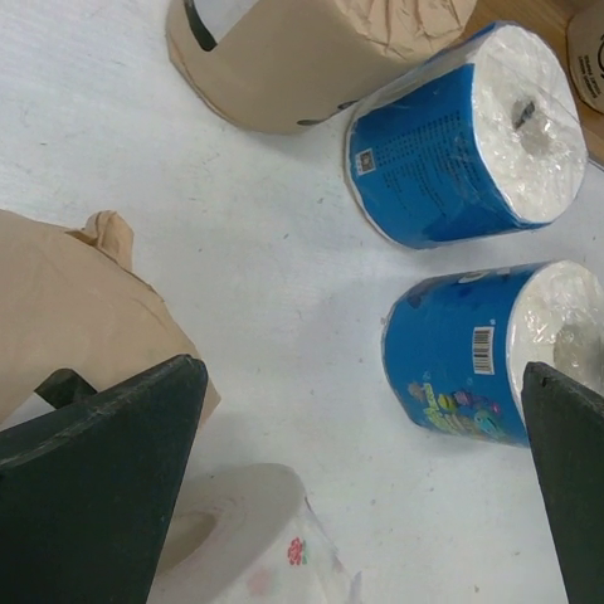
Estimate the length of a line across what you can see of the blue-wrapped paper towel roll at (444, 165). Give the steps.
True size ≈ 14.3 cm
Edge pixels: (363, 210), (572, 96)
Size in pixels = √((572 − 363)² + (210 − 96)²) = 238 px
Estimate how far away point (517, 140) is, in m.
0.289
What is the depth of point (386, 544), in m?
0.347
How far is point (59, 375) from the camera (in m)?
0.153
